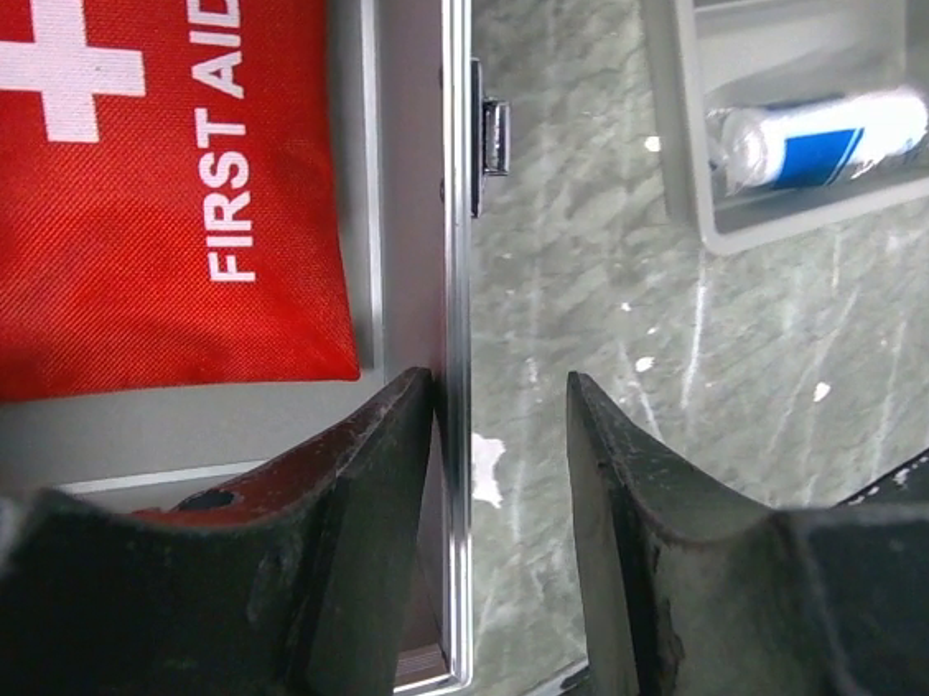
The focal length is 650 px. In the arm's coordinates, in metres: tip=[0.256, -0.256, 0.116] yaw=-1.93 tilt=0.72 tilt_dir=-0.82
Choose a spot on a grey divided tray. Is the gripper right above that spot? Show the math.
Grey divided tray: pixel (821, 10)
Where the gripper would land: (432, 295)
Error right in the picture ≈ 0.170 m
Error up in the picture ≈ 0.113 m
Picture right, in the arm's axes = (cos(yaw), sin(yaw)) = (cos(-1.93), sin(-1.93)) = (-0.352, -0.936)
Picture up, in the arm's axes = (-sin(yaw), cos(yaw)) = (0.936, -0.352)
Move = error right * picture right + error up * picture up = 0.170 * (-0.352, -0.936) + 0.113 * (0.936, -0.352) = (0.046, -0.199) m
New position = tip + move = (0.256, -0.256) + (0.046, -0.199) = (0.302, -0.455) m
Distance to move = sqrt(0.046^2 + (-0.199)^2) = 0.204 m
Lined up (within 0.02 m)? 0.204 >= 0.02, so no
